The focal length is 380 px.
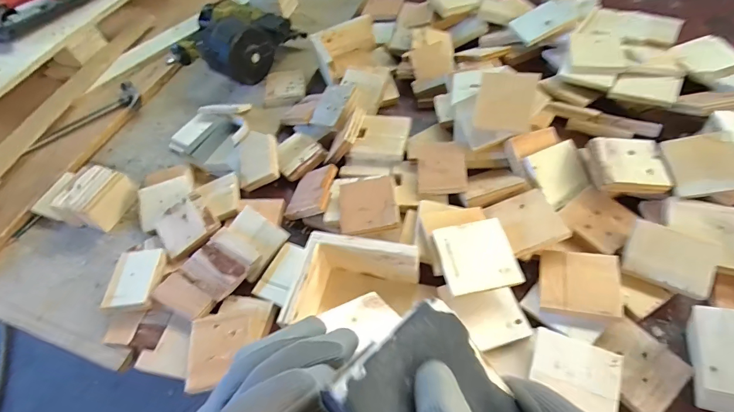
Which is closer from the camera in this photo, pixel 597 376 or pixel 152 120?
pixel 597 376

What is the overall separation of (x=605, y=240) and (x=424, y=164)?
0.27 m

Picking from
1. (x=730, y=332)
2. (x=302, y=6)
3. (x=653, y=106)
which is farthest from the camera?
(x=302, y=6)

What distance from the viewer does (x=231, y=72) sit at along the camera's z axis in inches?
31.72

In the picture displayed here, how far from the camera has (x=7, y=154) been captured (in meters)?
0.73

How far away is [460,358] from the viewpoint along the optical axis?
0.19m

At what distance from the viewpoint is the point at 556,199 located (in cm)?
56.1

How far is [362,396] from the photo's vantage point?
161mm

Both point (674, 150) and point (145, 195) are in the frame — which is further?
point (145, 195)

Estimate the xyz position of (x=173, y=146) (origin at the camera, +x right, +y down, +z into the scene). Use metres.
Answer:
(-0.386, -0.120, 0.764)

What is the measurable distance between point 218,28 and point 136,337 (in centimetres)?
62.2

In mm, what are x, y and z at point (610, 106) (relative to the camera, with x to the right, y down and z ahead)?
(430, -176, 677)

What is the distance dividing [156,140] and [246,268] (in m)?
0.42

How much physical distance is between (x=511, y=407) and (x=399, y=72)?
69.4cm

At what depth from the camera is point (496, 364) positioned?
46.6cm

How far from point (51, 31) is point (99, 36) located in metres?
0.09

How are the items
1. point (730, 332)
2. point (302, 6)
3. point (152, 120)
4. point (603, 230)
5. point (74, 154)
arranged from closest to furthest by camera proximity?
point (730, 332), point (603, 230), point (74, 154), point (152, 120), point (302, 6)

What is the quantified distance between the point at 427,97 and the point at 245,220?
1.361 feet

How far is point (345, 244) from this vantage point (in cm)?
48.8

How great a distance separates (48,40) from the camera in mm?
861

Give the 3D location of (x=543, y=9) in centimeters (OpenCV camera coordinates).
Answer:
(33.9, -37.8, 73.5)

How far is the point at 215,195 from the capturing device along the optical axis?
0.64m

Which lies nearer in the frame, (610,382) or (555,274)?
(610,382)
